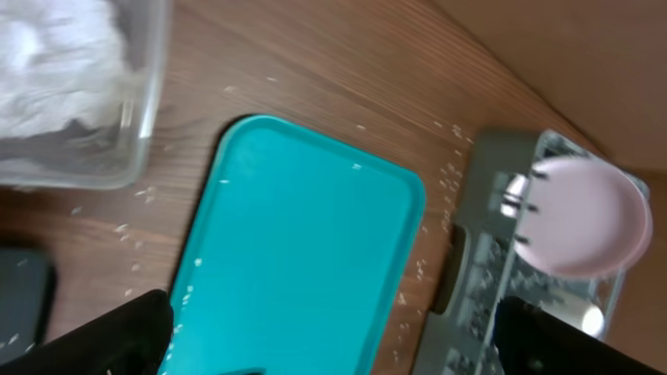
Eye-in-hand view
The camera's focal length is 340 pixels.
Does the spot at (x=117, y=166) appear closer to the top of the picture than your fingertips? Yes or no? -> Yes
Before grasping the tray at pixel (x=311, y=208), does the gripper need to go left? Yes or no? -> Yes
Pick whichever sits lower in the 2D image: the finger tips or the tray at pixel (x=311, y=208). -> The finger tips
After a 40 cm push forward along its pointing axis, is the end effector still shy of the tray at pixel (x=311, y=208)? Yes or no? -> No
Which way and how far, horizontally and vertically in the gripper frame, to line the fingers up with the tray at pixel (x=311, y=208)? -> 2.9 cm left, 13.2 cm down
